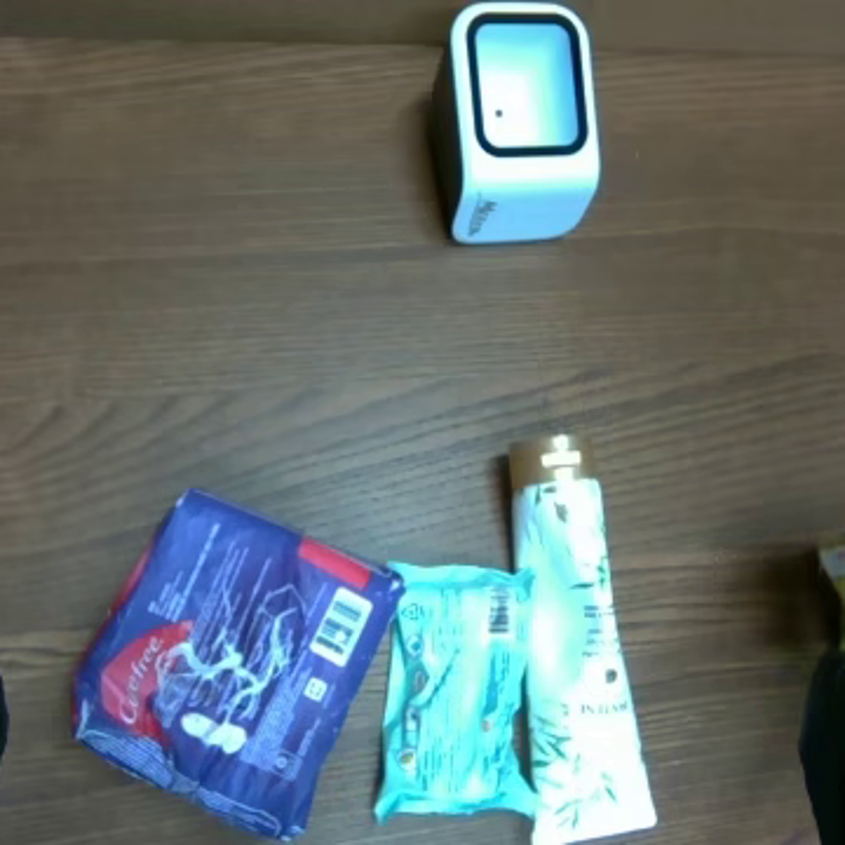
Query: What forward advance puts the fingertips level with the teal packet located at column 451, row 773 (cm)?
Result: 19.2 cm.
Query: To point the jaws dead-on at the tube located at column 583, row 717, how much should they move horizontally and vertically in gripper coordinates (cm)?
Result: Right: 9.9 cm / down: 23.3 cm.
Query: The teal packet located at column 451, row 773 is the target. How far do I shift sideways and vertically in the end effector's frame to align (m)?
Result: Right: 0.031 m / down: 0.249 m.
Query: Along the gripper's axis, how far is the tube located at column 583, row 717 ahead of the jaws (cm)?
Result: 21.3 cm.
